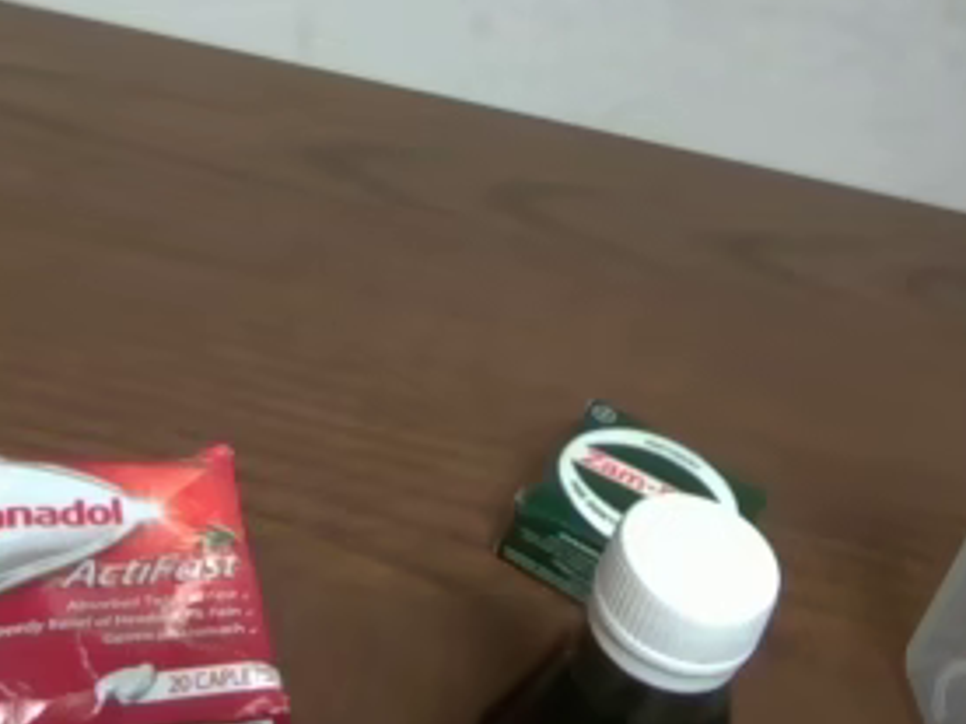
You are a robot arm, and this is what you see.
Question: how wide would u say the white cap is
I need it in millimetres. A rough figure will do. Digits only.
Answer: 29

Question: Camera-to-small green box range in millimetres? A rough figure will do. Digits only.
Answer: 348

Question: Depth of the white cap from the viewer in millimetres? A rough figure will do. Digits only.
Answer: 195

